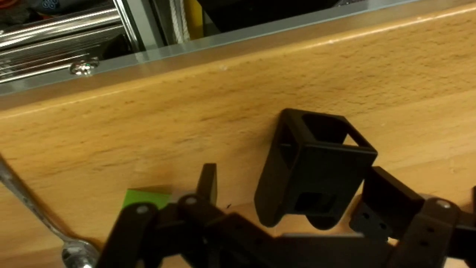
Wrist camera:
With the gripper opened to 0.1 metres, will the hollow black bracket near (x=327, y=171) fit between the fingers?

Yes.

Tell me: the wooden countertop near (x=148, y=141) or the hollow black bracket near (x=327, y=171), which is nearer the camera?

The hollow black bracket.

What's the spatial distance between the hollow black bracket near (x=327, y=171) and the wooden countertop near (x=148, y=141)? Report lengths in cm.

11.1 centimetres.

